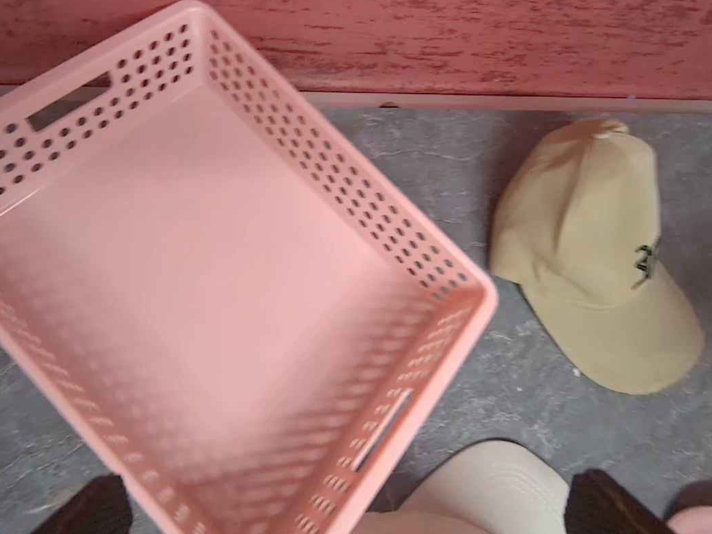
Can you tell me the distance from the gripper's fingers to the pink basket at x=227, y=298?

29.4 cm

Estimate the camera's range to the baseball cap at x=578, y=224.

39.8 cm

In the photo, does the baseball cap at x=578, y=224 appear to the left of the hand? Yes or no?

no

